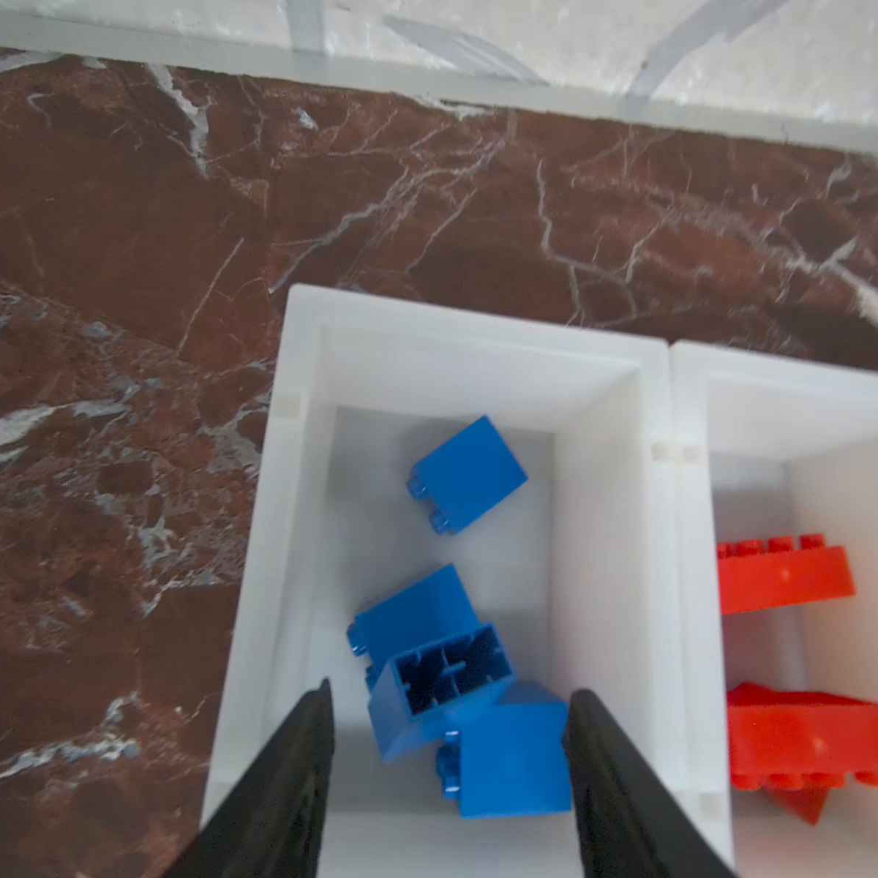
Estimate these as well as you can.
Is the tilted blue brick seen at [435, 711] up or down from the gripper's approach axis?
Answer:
down
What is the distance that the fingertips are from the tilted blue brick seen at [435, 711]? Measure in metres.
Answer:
0.060 metres
